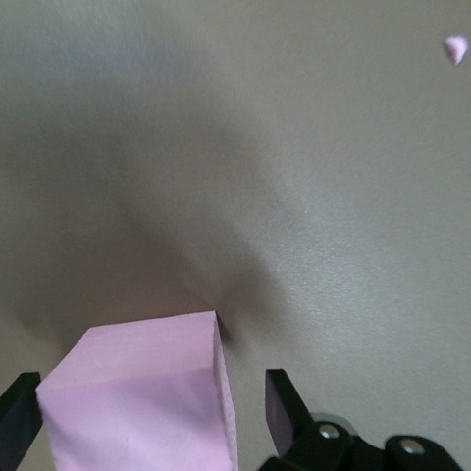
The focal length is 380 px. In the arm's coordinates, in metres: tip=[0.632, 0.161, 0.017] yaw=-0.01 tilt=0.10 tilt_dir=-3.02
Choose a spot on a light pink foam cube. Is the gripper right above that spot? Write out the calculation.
Light pink foam cube: at (143, 402)
Where the gripper would land: (155, 375)
Gap right in the image ≈ 0.002 m
Gap up in the image ≈ 0.011 m, after correcting for the viewing angle (in raw pixels, the point is below the landing spot)
Image right, in the arm's axes = (cos(yaw), sin(yaw)) = (cos(-0.01), sin(-0.01)) = (1.000, -0.010)
Image up, in the arm's axes = (-sin(yaw), cos(yaw)) = (0.010, 1.000)
Move = gap right * image right + gap up * image up = 0.002 * (1.000, -0.010) + 0.011 * (0.010, 1.000) = (0.002, 0.011) m
New position = tip + move = (0.632, 0.161) + (0.002, 0.011) = (0.634, 0.172) m
Length of the move = sqrt(0.002^2 + 0.011^2) = 0.011 m
Lined up (within 0.02 m)? 0.011 < 0.02, so yes
